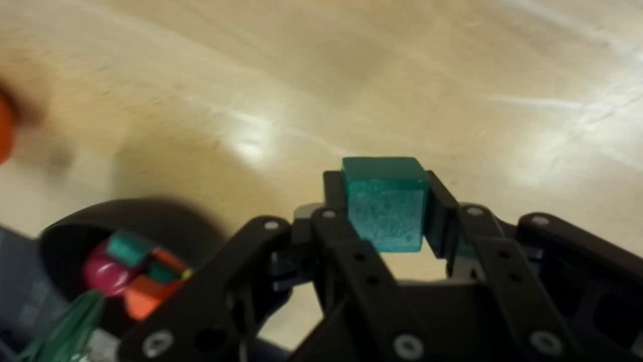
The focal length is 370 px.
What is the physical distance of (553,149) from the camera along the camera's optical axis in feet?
0.703

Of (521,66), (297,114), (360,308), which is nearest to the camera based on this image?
(360,308)

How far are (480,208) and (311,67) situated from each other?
14.0 cm

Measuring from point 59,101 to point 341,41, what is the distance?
0.245m

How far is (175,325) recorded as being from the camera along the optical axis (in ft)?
0.258

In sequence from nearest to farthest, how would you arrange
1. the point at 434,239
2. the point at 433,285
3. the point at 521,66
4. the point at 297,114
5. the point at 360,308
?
the point at 360,308 → the point at 433,285 → the point at 434,239 → the point at 521,66 → the point at 297,114

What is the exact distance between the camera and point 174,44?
0.248 meters

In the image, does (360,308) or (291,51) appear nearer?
(360,308)

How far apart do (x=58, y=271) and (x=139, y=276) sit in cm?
7.2

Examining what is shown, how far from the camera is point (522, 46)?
0.193 m

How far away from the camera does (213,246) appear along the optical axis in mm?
293

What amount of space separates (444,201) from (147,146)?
0.248 meters

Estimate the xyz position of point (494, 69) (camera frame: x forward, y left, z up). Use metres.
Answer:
(0.202, -0.094, 0.062)

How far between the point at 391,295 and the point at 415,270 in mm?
219

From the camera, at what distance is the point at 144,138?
0.296m

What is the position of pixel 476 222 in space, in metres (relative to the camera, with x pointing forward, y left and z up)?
(0.122, -0.051, -0.013)

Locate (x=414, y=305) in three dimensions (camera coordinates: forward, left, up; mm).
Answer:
(85, -21, -28)

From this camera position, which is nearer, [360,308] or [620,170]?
[360,308]

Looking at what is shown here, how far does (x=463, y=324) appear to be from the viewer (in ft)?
0.269

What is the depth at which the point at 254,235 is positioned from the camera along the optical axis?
4.42 inches

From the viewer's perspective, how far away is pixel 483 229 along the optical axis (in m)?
0.118

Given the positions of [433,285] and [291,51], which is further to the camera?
[291,51]

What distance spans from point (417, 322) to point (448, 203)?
0.244ft
